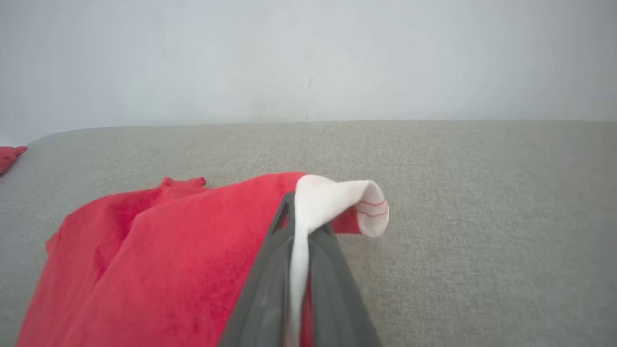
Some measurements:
Q1. Depth comparison between the spot at (421, 264) and the spot at (142, 176): which is farther? Answer in a sentence.
A1. Looking at the spot at (421, 264) and the spot at (142, 176), the one further back is the spot at (142, 176).

Q2. Would the spot at (326, 123) be farther from the viewpoint than the spot at (370, 136)?
A2. yes

Q3. Check whether the distance from the camera to the spot at (200, 172) is below 46 cm.
A3. yes

